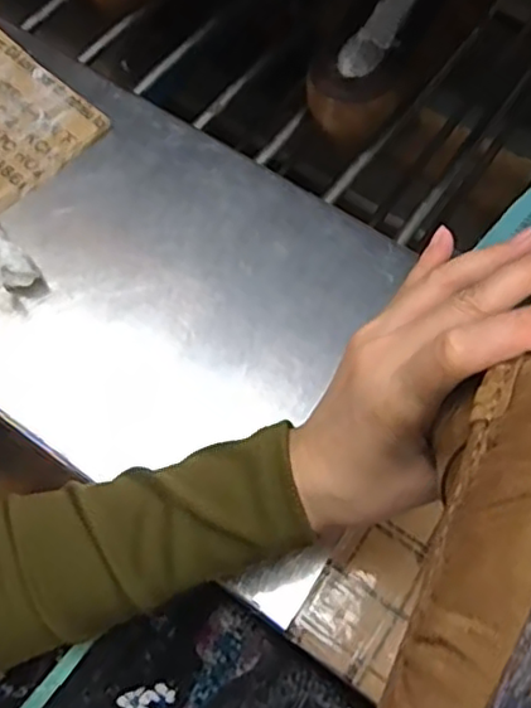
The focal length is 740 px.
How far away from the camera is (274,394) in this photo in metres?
0.450

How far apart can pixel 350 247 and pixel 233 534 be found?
23.9cm

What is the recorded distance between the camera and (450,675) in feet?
0.635

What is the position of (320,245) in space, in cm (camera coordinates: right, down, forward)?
(3.8, -7.4, 49.8)

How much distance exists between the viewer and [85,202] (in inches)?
20.18

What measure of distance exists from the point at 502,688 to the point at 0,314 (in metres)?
0.387

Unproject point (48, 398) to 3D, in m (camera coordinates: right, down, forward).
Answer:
(-0.130, 0.026, 0.460)

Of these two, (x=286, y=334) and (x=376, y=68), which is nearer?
(x=286, y=334)

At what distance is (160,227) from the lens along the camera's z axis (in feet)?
1.643

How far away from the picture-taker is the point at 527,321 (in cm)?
24.5

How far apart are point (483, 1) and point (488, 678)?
55.3cm

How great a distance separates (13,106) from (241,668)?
1.343 feet

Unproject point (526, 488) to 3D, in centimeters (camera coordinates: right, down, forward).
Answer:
(7.1, 3.6, 20.3)

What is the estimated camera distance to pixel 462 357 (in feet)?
0.812

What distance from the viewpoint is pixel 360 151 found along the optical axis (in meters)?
0.574

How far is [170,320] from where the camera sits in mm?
471

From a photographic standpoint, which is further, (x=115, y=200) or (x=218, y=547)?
(x=115, y=200)

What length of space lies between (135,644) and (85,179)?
0.300 meters

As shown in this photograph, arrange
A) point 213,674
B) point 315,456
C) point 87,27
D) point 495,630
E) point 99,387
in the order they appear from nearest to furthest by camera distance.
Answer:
1. point 495,630
2. point 315,456
3. point 213,674
4. point 99,387
5. point 87,27

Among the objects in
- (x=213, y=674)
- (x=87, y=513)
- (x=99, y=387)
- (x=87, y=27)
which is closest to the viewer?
(x=87, y=513)

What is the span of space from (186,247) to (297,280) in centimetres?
7.7

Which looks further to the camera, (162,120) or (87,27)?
(87,27)

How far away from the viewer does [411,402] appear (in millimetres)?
270
